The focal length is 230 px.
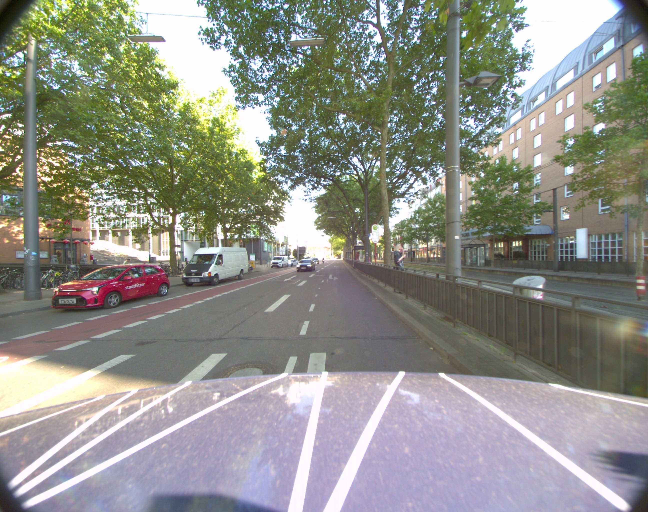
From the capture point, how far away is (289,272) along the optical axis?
25371 millimetres

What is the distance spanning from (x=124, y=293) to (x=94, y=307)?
43.6 inches

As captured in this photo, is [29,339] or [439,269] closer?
[29,339]

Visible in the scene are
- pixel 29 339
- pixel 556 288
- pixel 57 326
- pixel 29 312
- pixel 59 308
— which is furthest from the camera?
pixel 556 288

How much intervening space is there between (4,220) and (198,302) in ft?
32.9

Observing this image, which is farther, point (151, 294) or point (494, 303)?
point (151, 294)

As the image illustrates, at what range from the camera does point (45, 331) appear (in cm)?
587

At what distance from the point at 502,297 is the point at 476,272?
2237 cm

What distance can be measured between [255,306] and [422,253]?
3027 inches

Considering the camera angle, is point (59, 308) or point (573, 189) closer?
point (59, 308)

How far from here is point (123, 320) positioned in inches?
263

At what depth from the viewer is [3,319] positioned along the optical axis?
6.83 meters

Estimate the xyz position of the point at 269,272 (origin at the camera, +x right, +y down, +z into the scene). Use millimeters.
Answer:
(-6804, 1665, 27518)

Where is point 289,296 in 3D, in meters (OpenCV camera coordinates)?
(-1.54, 1.65, 9.86)

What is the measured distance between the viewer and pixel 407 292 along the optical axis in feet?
22.8

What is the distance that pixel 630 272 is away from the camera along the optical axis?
12934mm

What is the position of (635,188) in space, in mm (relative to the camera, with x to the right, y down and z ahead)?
(17186, -3898, 12625)

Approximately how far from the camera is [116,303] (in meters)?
7.91

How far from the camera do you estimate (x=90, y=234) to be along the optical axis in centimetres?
3474

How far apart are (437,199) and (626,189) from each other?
24.8 metres

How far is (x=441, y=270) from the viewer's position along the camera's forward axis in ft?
81.5

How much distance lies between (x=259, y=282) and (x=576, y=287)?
17837mm

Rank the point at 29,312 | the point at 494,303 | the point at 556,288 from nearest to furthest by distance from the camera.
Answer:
the point at 494,303 → the point at 29,312 → the point at 556,288
